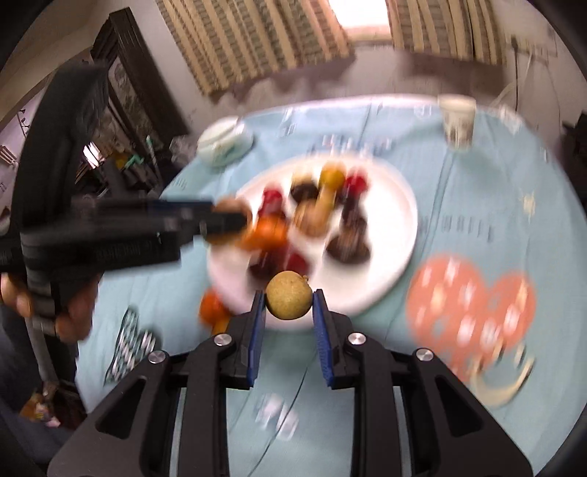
<question>Give me the range from the camera to pixel (300, 385).</question>
<answer>approx. 6.8 inches</answer>
<question>What's the range from the camera to pixel (248, 409)?</question>
<answer>approx. 6.7 inches</answer>
<question>How far away does pixel (414, 333) sit from the point where this was shot?</question>
<answer>approx. 6.5 inches</answer>
